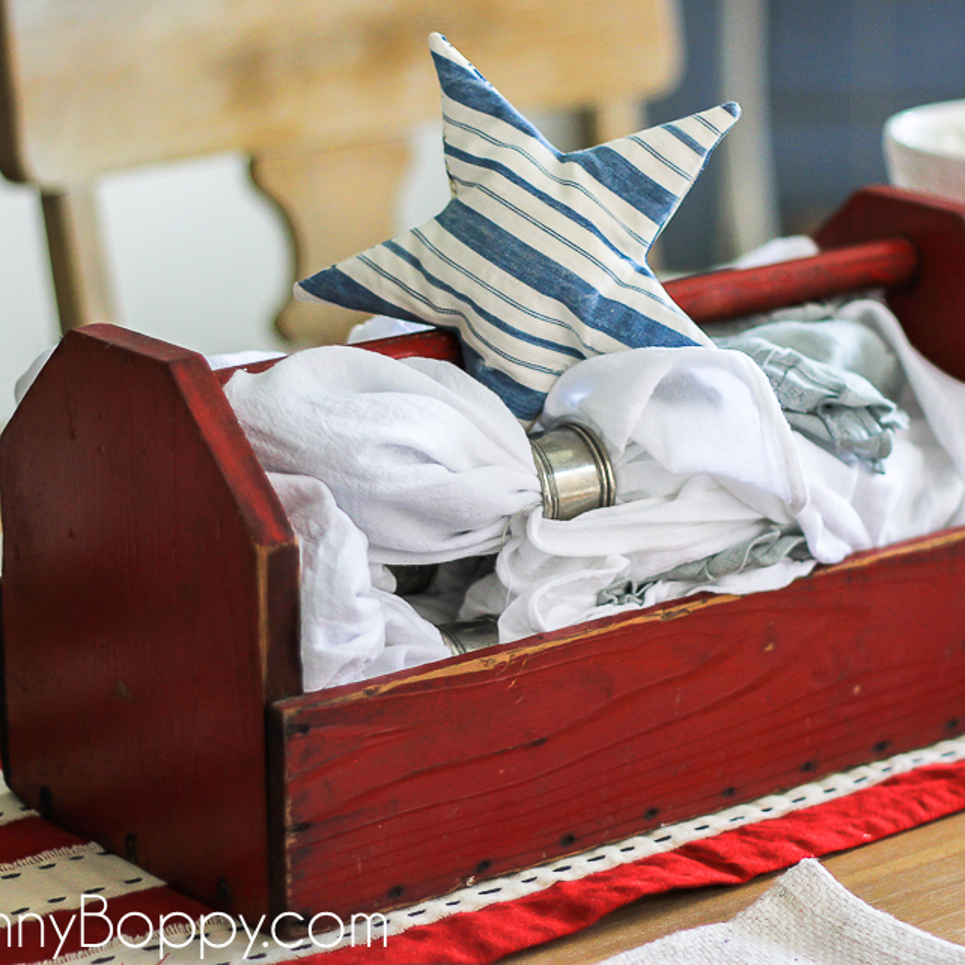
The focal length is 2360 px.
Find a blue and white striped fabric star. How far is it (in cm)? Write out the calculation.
Position in the image: (535, 243)
Opposite edges: (300, 297), (736, 116)
Size in the image = sqrt((736 - 300)^2 + (297 - 116)^2) = 472 px
Actual size: about 19.5 cm
Distance from the camera = focal length * actual size / size in the image = 2360 * 19.5 / 472 = 97.5 cm
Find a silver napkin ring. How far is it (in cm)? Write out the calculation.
Position in the image: (572, 471)
Opposite edges: (560, 425), (583, 512)
Size in the image = sqrt((583 - 560)^2 + (512 - 425)^2) = 90 px
Actual size: about 3.7 cm
Distance from the camera = focal length * actual size / size in the image = 2360 * 3.7 / 90 = 97.0 cm
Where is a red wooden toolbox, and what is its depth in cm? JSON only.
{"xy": [532, 715], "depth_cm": 92.8}
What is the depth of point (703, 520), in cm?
97.6
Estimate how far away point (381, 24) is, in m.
1.49
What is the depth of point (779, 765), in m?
1.01
